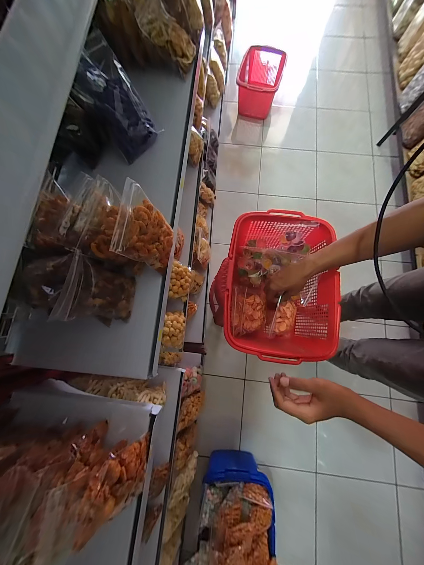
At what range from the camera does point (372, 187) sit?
1.573 metres

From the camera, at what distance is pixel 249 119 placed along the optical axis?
1.578 m

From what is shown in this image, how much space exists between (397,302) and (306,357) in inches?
13.53

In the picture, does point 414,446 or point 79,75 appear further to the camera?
point 79,75

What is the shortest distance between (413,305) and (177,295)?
674 millimetres

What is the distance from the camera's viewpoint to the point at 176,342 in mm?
596

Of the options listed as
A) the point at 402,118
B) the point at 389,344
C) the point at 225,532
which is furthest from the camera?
the point at 402,118

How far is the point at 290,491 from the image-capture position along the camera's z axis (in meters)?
1.018

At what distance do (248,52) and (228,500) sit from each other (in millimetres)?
2653

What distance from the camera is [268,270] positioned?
67.8 cm

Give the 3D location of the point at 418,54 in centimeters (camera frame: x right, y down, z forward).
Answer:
(138.0, -152.6, 128.5)

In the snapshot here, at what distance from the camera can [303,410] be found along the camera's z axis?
0.354 m

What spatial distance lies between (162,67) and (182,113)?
0.095 m

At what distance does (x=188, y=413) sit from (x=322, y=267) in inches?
30.62

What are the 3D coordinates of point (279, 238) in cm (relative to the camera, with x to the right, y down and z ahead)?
(23.0, -14.9, 65.4)

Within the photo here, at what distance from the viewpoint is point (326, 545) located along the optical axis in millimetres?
979

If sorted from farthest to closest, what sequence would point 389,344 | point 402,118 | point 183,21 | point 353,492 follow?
point 402,118, point 353,492, point 389,344, point 183,21

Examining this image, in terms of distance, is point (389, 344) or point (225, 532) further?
point (225, 532)

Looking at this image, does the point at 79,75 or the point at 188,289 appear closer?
the point at 79,75

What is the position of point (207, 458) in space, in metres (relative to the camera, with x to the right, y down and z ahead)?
(-0.026, 0.945, 1.034)

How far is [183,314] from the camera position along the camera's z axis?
2.108 ft

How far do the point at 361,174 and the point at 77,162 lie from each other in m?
1.955

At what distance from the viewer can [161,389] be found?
23.27 inches
